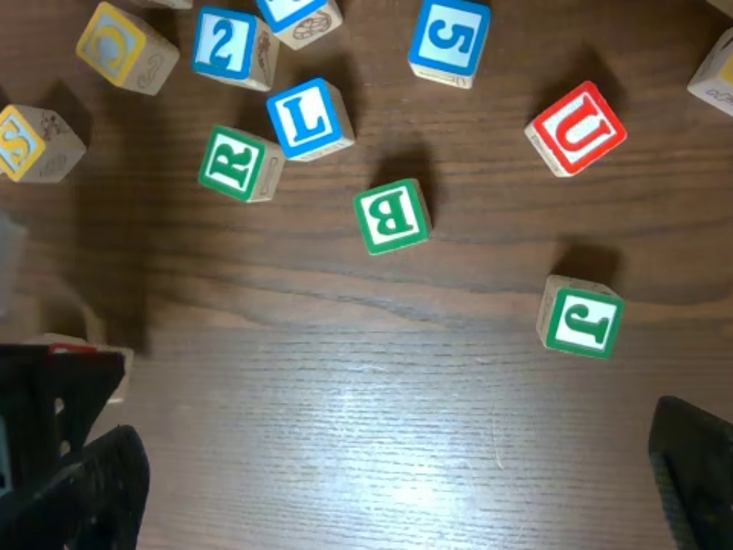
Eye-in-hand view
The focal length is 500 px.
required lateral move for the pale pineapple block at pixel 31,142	left
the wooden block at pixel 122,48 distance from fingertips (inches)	9.4
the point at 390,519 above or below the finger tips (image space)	below
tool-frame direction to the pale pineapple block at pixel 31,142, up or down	up
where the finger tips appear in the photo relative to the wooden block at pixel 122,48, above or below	below
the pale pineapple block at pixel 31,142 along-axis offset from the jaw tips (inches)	7.4
